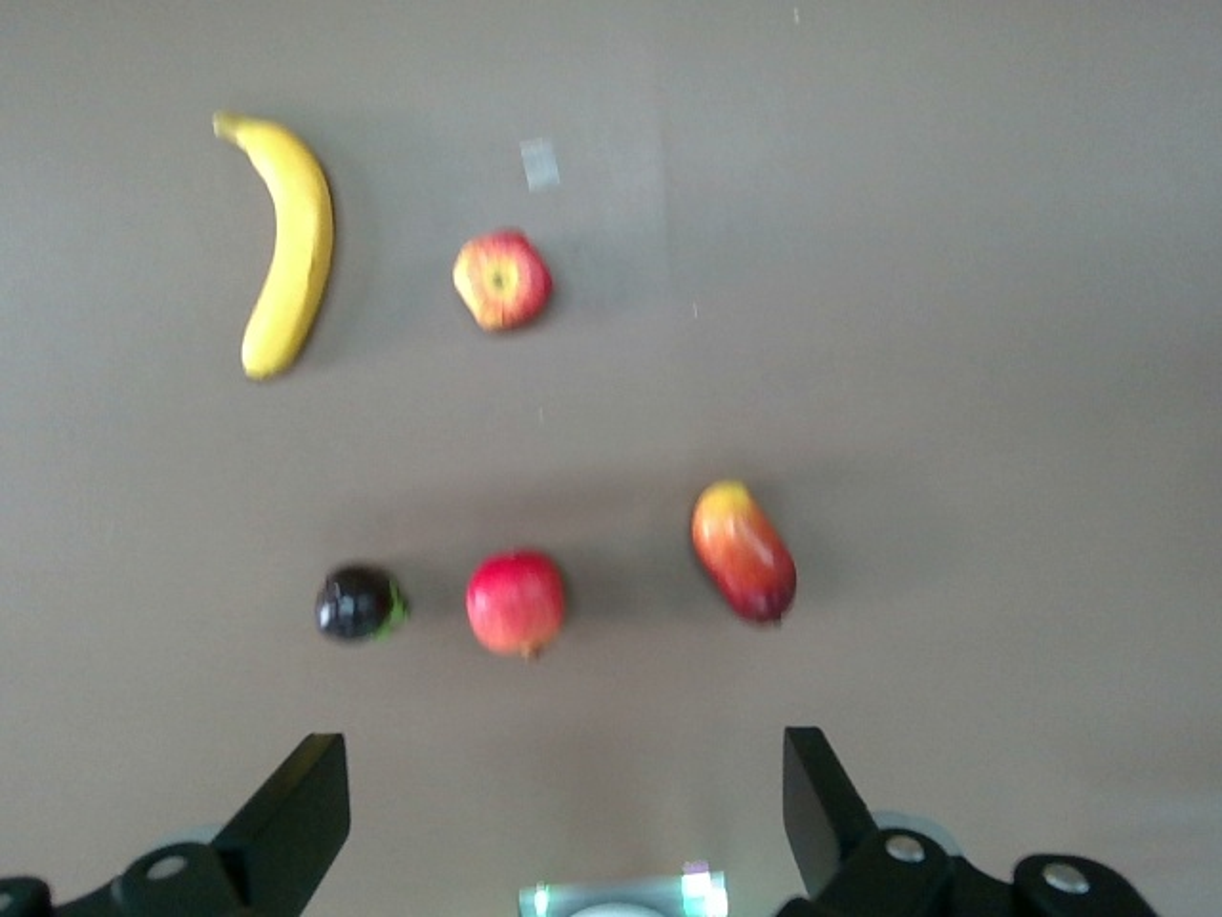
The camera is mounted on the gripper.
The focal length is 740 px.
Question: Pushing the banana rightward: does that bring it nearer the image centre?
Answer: Yes.

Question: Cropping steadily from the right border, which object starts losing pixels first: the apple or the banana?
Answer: The apple.

